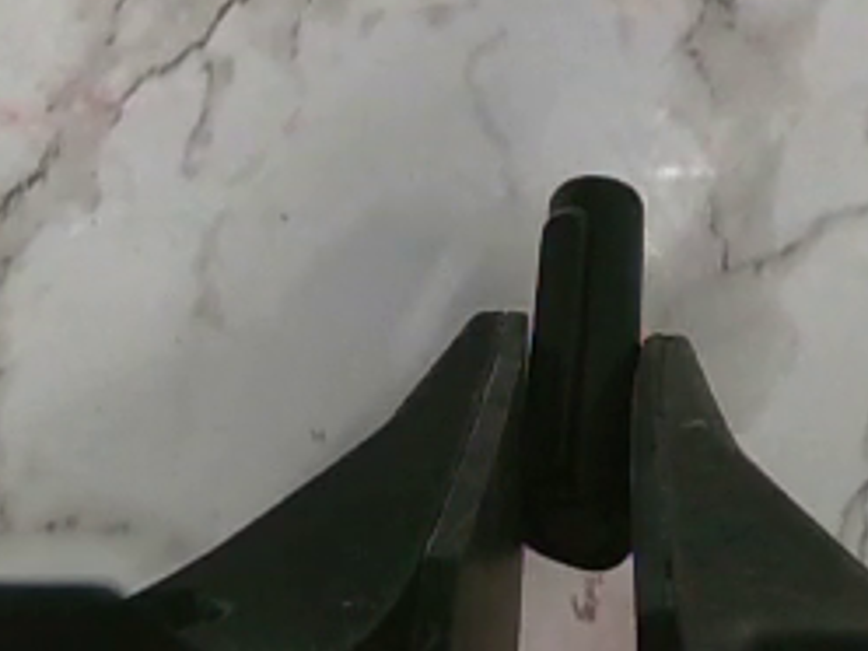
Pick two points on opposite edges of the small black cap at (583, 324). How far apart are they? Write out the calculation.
Real span ≈ 4.2 cm
Endpoints: (571, 564), (592, 176)
Span in the image = √((592 - 571)² + (564 - 176)²) = 389 px
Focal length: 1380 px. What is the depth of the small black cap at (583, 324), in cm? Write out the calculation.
Distance = focal length · real span / span in the image = 1380 · 4.2 / 389 = 14.9 cm
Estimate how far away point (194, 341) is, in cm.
17.3
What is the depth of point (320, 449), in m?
0.18
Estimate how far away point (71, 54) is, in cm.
16.9
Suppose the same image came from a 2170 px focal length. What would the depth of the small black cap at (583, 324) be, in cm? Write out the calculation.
Distance = focal length · real span / span in the image = 2170 · 4.2 / 389 = 23.4 cm
